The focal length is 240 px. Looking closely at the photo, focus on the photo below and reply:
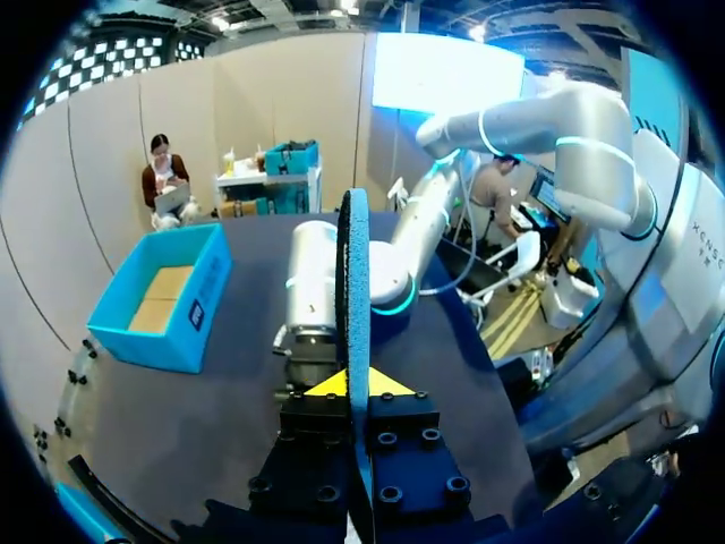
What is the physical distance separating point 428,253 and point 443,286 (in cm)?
23.2

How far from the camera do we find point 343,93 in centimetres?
151.6

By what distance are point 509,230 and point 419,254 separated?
4.905 ft

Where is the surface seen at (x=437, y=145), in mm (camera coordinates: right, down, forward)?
(176, -301, 469)

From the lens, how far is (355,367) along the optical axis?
8.5cm

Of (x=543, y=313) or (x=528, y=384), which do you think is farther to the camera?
(x=543, y=313)

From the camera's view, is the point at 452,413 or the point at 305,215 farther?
the point at 305,215

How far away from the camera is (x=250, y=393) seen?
38.3 cm

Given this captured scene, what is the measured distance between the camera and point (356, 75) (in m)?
1.406

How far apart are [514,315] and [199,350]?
1984 millimetres

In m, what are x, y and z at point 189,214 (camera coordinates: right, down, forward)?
(-1.286, -0.471, 1.425)

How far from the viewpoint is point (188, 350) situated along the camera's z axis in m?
0.366

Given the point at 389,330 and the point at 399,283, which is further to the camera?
the point at 389,330

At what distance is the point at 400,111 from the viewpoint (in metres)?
1.578

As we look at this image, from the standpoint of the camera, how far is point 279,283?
0.610 meters

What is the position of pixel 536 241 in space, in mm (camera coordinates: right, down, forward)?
(838, -169, 912)

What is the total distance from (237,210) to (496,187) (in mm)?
1875

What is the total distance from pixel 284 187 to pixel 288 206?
0.153m

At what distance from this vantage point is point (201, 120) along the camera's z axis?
1.535m

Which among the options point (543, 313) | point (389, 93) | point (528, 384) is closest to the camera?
point (528, 384)

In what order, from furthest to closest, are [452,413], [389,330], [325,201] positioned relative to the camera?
1. [325,201]
2. [389,330]
3. [452,413]

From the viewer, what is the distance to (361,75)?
139.9 centimetres

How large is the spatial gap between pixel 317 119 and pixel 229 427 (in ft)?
6.885
